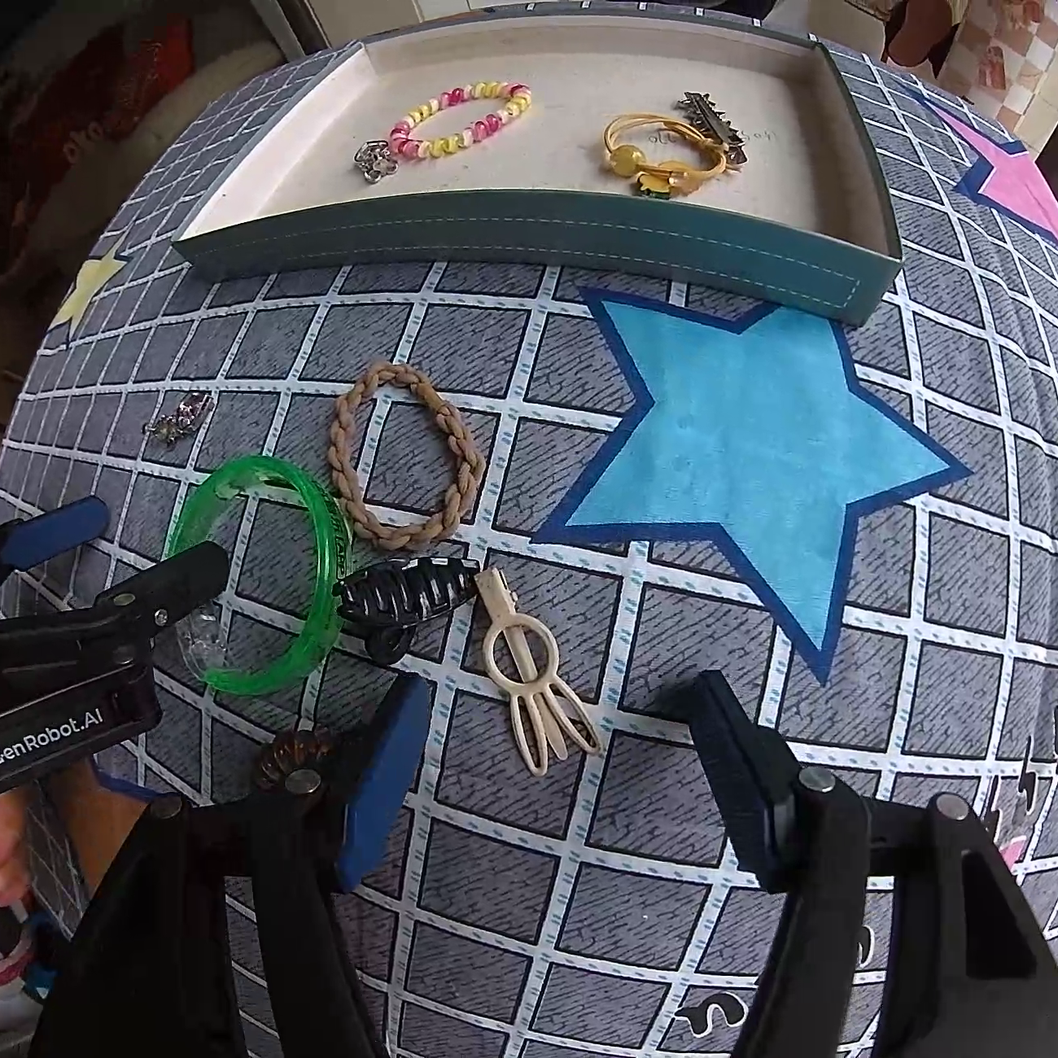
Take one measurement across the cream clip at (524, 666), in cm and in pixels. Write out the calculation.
Real size: about 5.2 cm
Edges: (484, 574), (565, 757)
Size in pixels = sqrt((565 - 484)^2 + (757 - 574)^2) = 200 px
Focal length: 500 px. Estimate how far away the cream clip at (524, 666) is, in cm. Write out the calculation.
Depth = focal length * real size / size in pixels = 500 * 5.2 / 200 = 13.0 cm
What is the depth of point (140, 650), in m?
0.085
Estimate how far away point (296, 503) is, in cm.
14.5
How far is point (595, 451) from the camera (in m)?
0.136
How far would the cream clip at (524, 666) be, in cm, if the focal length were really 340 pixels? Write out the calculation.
Depth = focal length * real size / size in pixels = 340 * 5.2 / 200 = 8.8 cm
